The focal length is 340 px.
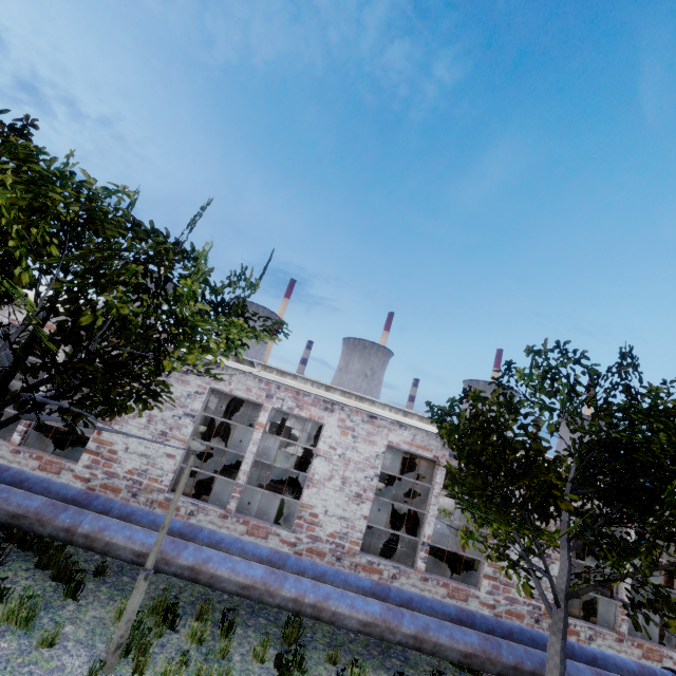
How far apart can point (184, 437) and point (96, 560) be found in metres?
3.26

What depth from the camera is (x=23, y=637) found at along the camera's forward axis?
16.4 ft

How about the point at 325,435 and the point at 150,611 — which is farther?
the point at 325,435

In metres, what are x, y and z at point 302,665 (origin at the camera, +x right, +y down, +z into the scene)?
(-0.63, 5.87, 6.05)

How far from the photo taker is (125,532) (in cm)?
639

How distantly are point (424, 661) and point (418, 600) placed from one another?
1.38m

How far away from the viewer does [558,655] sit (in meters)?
5.42

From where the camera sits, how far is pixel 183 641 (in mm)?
5902

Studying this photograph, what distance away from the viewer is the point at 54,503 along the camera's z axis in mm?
6504

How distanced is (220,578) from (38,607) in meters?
2.71

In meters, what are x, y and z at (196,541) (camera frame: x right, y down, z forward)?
(-3.05, 4.39, 7.30)

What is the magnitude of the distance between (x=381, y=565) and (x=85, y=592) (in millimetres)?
7064

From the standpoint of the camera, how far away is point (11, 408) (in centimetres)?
1234

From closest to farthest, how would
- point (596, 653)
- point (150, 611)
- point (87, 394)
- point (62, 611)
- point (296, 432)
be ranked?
point (87, 394)
point (62, 611)
point (150, 611)
point (596, 653)
point (296, 432)

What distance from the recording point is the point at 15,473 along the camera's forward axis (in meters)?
7.36

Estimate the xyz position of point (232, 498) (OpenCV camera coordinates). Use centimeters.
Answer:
(-300, 458, 966)

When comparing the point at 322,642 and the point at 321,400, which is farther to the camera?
the point at 321,400

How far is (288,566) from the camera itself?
24.2 ft

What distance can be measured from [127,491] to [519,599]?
11623mm

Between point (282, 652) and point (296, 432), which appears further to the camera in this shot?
point (296, 432)

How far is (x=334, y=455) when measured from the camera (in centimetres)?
1021

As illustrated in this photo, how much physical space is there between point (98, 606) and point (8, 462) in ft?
19.4

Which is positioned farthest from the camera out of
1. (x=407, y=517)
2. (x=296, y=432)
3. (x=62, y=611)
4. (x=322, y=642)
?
(x=296, y=432)
